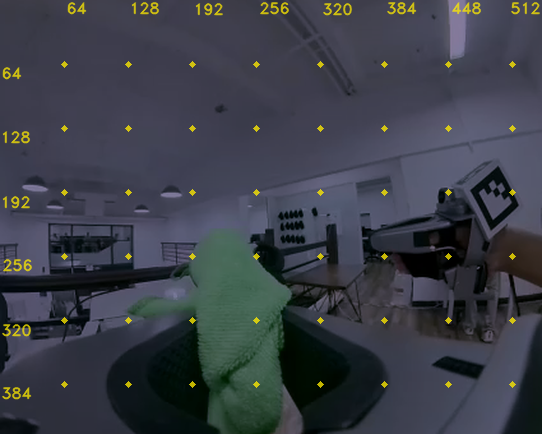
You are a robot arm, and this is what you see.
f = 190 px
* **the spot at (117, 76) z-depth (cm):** 197
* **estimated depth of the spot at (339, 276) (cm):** 191
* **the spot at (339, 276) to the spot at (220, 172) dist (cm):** 380
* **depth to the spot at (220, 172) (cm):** 468
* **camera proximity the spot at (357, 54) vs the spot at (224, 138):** spot at (357, 54)
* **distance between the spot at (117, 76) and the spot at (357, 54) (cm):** 363
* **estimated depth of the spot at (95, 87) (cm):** 199
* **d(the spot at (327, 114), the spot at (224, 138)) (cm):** 246
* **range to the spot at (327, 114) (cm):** 323
